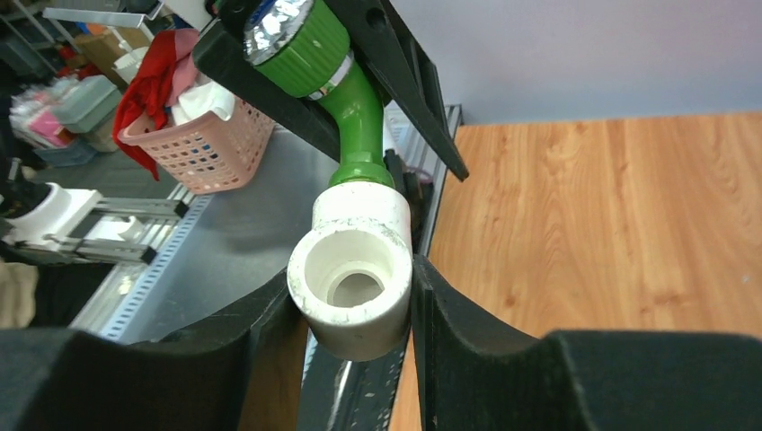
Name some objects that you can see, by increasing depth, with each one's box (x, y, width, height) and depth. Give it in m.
pink plastic basket: [120, 98, 154, 96]; 0.687 m
red cloth: [112, 29, 87, 151]; 0.693 m
cardboard box: [75, 28, 75, 62]; 2.911 m
gray plastic container: [52, 75, 69, 58]; 2.932 m
gray plastic container: [33, 138, 64, 29]; 2.954 m
cardboard box: [66, 54, 24, 16]; 3.128 m

